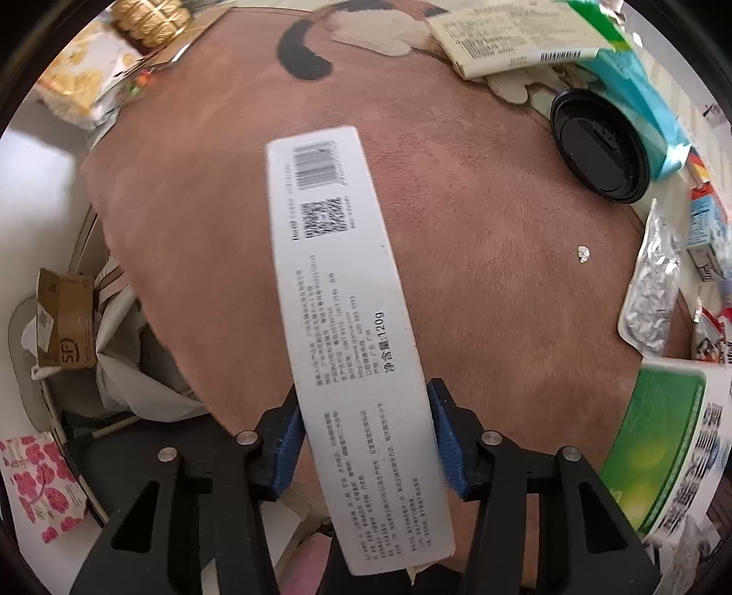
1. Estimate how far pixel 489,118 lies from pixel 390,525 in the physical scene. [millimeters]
Around 255 mm.
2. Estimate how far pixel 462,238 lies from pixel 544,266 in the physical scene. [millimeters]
Around 60 mm.
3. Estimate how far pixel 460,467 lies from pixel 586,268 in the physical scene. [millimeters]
Around 169 mm.
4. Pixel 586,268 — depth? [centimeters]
Roughly 15.3 cm from the viewpoint.
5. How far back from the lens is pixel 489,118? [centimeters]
Looks like 15.9 cm.
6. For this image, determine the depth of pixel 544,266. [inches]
That's 6.2 in.
